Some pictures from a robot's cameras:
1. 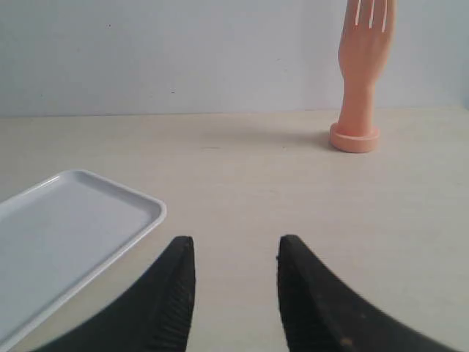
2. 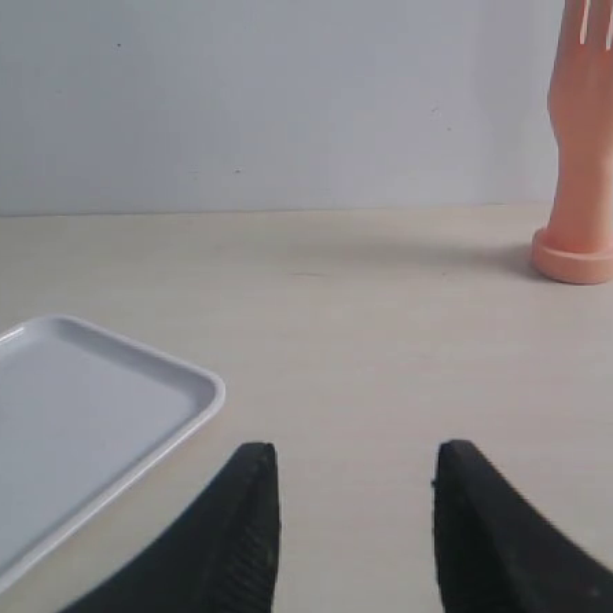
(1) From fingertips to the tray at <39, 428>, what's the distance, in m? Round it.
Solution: 0.35 meters
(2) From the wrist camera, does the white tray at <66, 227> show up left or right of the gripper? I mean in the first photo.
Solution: Left
